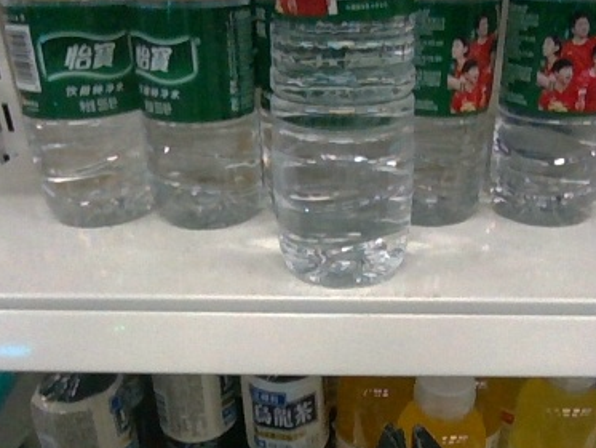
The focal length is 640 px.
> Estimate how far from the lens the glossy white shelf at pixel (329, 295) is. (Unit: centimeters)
29.6 centimeters
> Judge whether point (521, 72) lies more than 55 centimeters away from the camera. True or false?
false
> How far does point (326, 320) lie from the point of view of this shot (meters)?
0.288 meters
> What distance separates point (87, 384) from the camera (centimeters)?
43.4 centimeters
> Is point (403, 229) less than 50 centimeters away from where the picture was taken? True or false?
true
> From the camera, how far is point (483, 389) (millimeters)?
449 millimeters
